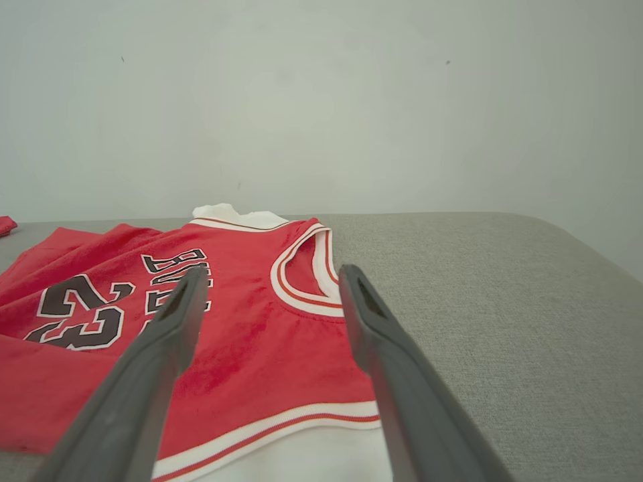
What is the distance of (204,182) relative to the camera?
68.1 cm

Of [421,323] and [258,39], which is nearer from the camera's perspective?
[421,323]

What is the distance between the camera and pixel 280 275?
0.32 metres

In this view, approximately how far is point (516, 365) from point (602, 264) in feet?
0.77

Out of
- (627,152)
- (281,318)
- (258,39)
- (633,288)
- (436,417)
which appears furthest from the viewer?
(627,152)

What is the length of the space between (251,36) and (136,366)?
2.125 feet

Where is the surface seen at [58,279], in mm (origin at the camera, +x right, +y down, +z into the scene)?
(-258, 37, 289)

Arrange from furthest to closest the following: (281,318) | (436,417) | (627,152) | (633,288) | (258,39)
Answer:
(627,152)
(258,39)
(633,288)
(281,318)
(436,417)

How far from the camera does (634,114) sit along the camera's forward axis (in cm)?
63.4

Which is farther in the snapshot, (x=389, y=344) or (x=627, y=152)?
(x=627, y=152)

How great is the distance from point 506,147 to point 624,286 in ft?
1.27

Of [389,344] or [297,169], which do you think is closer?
[389,344]

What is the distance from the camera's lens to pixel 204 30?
0.57 meters

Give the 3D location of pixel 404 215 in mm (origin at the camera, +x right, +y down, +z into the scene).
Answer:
(123, -38, 512)

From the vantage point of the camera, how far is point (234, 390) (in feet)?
0.69

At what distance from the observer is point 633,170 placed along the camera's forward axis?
673 millimetres

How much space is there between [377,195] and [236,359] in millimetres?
528

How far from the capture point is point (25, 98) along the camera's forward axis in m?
0.61

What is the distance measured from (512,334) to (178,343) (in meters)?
0.27

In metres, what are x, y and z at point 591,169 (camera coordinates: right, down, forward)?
(0.512, -0.135, 0.673)

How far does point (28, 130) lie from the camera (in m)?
0.63

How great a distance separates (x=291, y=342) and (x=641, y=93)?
773 mm

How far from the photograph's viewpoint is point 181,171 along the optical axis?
2.201ft
